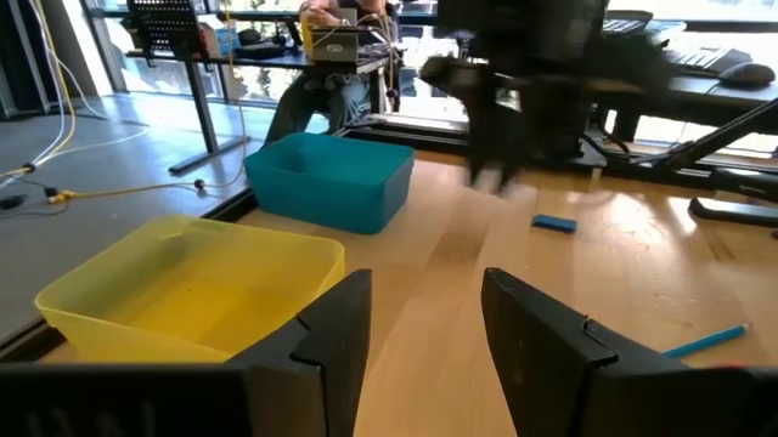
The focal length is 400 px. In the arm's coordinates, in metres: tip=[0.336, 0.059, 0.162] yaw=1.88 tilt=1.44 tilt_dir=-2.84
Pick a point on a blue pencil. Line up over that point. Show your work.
Blue pencil: at (736, 331)
Going straight down, the gripper lands: below the image
Offset right in the image ≈ 0.282 m
Offset up in the image ≈ 0.158 m
Image right, in the arm's axes = (cos(yaw), sin(yaw)) = (cos(1.88), sin(1.88)) = (-0.304, 0.953)
Image up, in the arm's axes = (-sin(yaw), cos(yaw)) = (-0.953, -0.304)
Move = offset right × image right + offset up × image up = 0.282 × (-0.304, 0.953) + 0.158 × (-0.953, -0.304) = (-0.236, 0.221) m
New position = tip + move = (0.336, 0.059) + (-0.236, 0.221) = (0.100, 0.280) m
Distance to move = √((-0.236)² + 0.221²) = 0.323 m
Lined up before the move (within 0.02 m)? 0.323 ≥ 0.02, so no
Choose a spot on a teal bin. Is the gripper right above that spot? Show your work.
Teal bin: at (331, 181)
Going straight down, the gripper lands: below the image
Offset right in the image ≈ -0.076 m
Offset up in the image ≈ 0.333 m
Image right, in the arm's axes = (cos(yaw), sin(yaw)) = (cos(1.88), sin(1.88)) = (-0.304, 0.953)
Image up, in the arm's axes = (-sin(yaw), cos(yaw)) = (-0.953, -0.304)
Move = offset right × image right + offset up × image up = -0.076 × (-0.304, 0.953) + 0.333 × (-0.953, -0.304) = (-0.294, -0.174) m
New position = tip + move = (0.336, 0.059) + (-0.294, -0.174) = (0.042, -0.115) m
Distance to move = √((-0.294)² + (-0.174)²) = 0.342 m
Lined up (within 0.02 m)? 0.342 ≥ 0.02, so no
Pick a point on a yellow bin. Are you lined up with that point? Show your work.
Yellow bin: at (201, 283)
Going straight down, the gripper lands: below the image
Offset right in the image ≈ -0.187 m
Offset up in the image ≈ 0.216 m
Image right, in the arm's axes = (cos(yaw), sin(yaw)) = (cos(1.88), sin(1.88)) = (-0.304, 0.953)
Image up, in the arm's axes = (-sin(yaw), cos(yaw)) = (-0.953, -0.304)
Move = offset right × image right + offset up × image up = -0.187 × (-0.304, 0.953) + 0.216 × (-0.953, -0.304) = (-0.149, -0.244) m
New position = tip + move = (0.336, 0.059) + (-0.149, -0.244) = (0.187, -0.185) m
Distance to move = √((-0.149)² + (-0.244)²) = 0.286 m
Lined up (within 0.02 m)? 0.286 ≥ 0.02, so no
